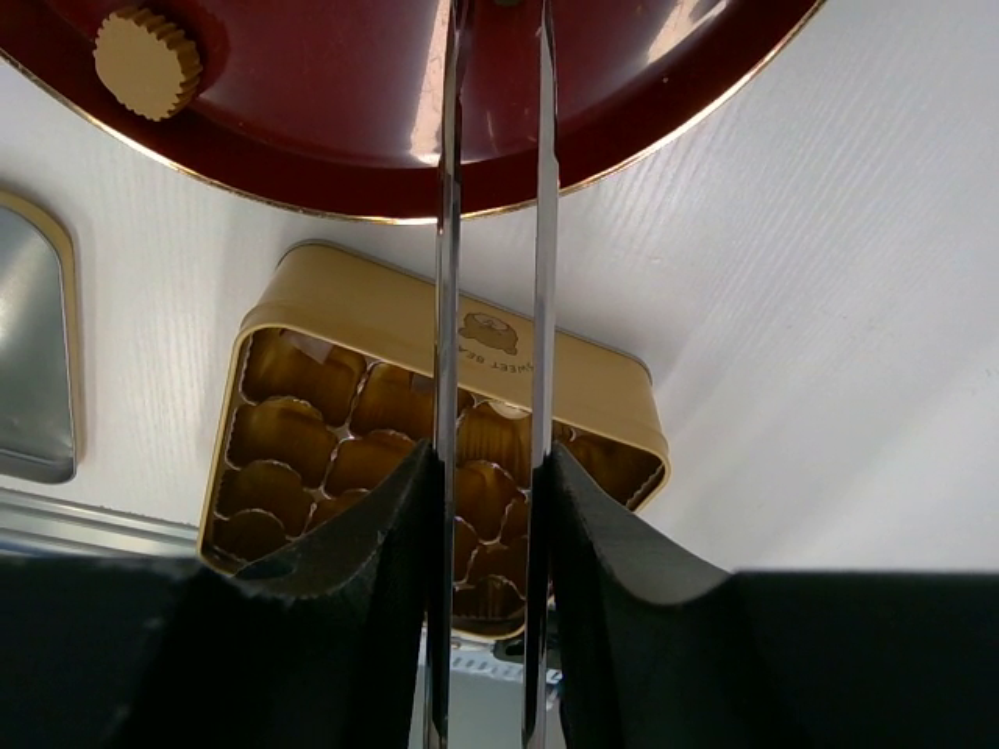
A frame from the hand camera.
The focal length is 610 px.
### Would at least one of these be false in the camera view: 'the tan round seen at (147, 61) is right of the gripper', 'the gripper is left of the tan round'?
yes

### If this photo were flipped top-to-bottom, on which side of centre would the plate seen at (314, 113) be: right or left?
left

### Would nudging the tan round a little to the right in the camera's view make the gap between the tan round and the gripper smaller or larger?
smaller

